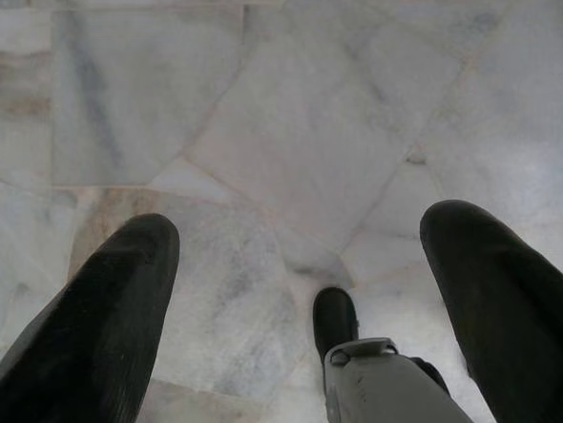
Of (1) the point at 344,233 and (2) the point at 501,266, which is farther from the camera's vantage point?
(1) the point at 344,233

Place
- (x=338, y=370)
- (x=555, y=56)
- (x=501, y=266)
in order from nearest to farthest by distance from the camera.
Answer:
(x=501, y=266), (x=338, y=370), (x=555, y=56)

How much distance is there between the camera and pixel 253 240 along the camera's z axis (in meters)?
0.65

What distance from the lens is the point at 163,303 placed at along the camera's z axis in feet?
0.29

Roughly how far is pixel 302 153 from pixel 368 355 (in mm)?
415

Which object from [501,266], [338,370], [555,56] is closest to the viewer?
[501,266]

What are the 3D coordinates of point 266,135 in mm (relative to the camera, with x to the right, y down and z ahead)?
(-25, -129, 658)

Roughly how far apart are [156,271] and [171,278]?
0.052 ft

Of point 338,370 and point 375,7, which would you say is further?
point 375,7

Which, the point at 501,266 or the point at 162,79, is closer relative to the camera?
the point at 501,266

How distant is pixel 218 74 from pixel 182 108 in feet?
0.28

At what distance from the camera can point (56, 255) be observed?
682 millimetres

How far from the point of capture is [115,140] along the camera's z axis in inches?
26.67

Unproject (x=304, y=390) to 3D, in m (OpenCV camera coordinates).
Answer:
(0.039, 0.297, 0.641)

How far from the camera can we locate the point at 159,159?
26.38 inches

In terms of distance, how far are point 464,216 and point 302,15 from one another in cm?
65.9

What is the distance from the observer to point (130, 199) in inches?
26.46

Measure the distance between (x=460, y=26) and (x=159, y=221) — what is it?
712mm

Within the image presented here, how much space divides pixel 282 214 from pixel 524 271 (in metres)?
0.58

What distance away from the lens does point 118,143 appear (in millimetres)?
677

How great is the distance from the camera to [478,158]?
636 mm

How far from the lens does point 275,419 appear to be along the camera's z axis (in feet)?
2.11

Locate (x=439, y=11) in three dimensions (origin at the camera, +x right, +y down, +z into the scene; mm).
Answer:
(264, -333, 645)
